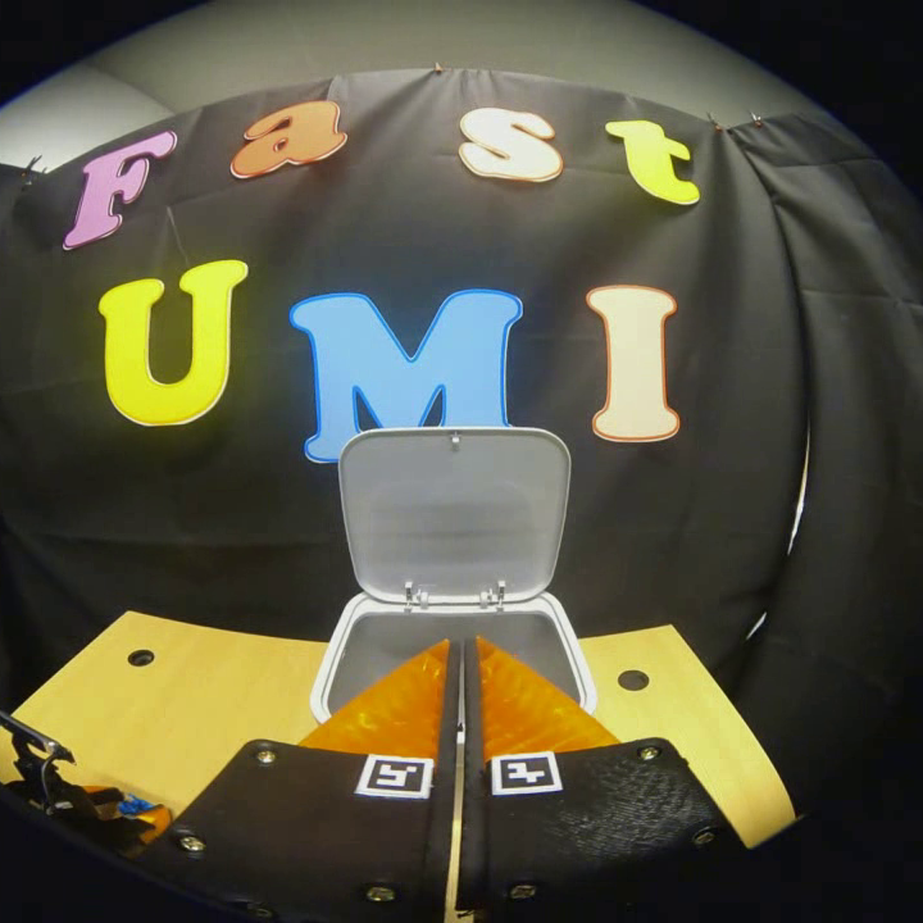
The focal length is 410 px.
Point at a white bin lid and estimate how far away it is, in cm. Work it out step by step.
Pixel: (453, 491)
Edge pixels: (344, 516), (564, 516)
Size in pixels = 564 - 344 = 220 px
Actual size ≈ 19.7 cm
Distance = focal length * actual size / size in pixels = 410 * 19.7 / 220 = 36.7 cm
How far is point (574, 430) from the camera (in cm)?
63.7
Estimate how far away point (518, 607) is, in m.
0.383
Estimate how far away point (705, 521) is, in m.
0.693
